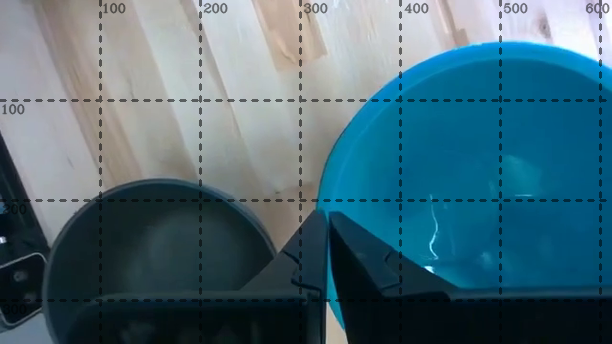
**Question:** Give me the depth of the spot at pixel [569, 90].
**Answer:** approximately 5.3 inches

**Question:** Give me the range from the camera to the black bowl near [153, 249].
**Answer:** approximately 9.3 inches

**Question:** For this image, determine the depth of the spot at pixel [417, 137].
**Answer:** approximately 6.1 inches

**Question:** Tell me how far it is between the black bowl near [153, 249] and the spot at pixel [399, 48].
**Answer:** approximately 9.8 inches

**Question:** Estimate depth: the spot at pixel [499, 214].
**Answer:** approximately 6.7 inches

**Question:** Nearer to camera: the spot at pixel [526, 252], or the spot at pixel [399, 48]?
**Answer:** the spot at pixel [526, 252]

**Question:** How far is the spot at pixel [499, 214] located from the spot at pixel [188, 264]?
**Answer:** approximately 8.5 inches

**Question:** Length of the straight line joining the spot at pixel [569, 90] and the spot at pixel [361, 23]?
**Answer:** approximately 6.2 inches

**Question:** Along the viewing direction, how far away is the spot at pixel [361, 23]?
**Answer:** approximately 9.7 inches

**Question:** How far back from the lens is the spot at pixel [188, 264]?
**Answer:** approximately 9.5 inches

